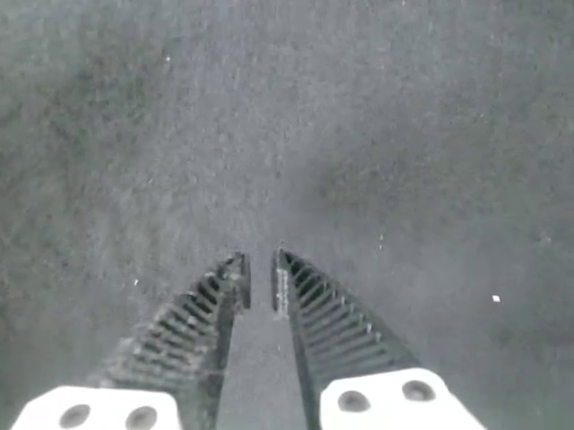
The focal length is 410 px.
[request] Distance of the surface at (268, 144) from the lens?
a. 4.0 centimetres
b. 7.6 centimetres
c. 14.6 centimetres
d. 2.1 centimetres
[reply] c.
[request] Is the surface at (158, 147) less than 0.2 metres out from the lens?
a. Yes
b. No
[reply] a.
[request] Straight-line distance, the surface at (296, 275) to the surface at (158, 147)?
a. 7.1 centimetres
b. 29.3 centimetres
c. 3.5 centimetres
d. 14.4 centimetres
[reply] a.
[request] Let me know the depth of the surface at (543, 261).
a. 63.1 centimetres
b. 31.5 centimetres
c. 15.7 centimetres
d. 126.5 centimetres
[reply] c.
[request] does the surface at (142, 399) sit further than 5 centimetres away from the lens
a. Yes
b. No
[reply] a.
